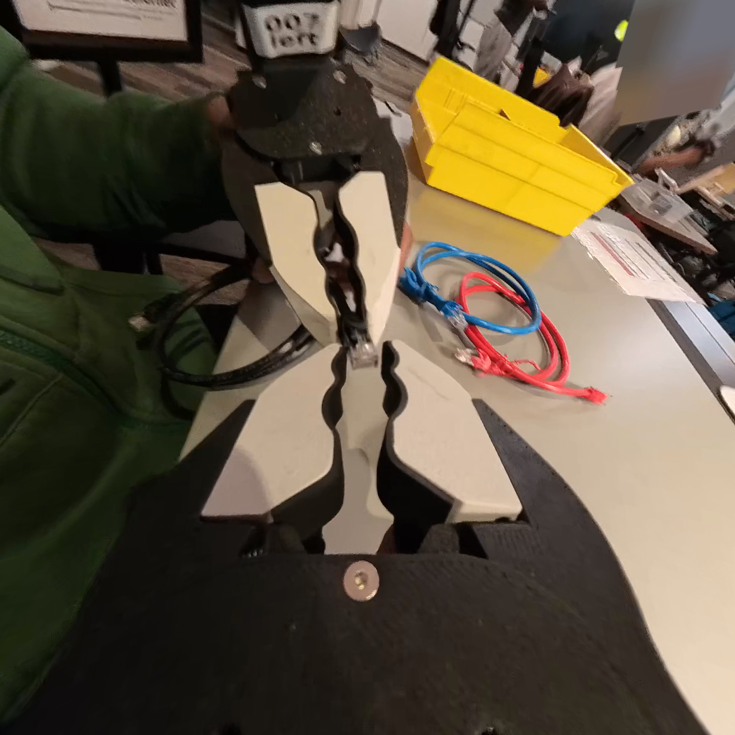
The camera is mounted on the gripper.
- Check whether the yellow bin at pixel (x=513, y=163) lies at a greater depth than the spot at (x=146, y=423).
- yep
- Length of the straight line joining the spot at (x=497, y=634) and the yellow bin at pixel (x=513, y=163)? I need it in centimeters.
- The distance is about 51.6 cm.
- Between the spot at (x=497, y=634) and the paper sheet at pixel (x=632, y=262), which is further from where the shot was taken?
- I'd go with the paper sheet at pixel (x=632, y=262).
